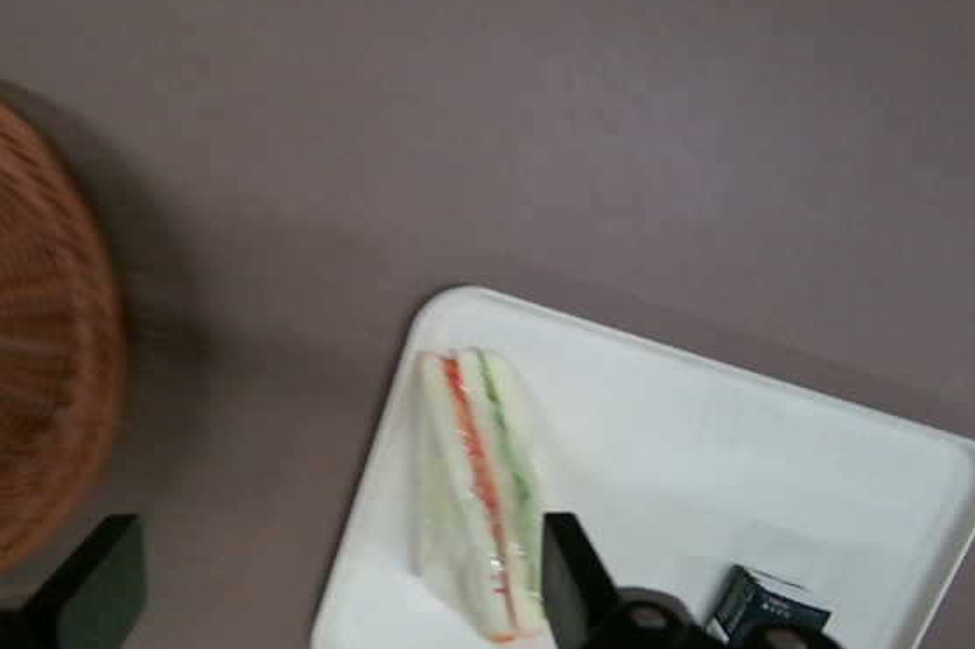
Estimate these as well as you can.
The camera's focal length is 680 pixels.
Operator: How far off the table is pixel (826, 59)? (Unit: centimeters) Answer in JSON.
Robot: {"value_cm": 0.0}
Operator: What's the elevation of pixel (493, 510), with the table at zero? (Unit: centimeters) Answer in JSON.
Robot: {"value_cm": 2.1}
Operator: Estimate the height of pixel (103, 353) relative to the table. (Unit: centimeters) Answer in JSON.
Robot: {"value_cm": 4.9}
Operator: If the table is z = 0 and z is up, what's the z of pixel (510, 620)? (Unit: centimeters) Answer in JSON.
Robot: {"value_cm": 4.0}
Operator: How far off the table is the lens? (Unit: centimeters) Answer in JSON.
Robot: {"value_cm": 37.8}
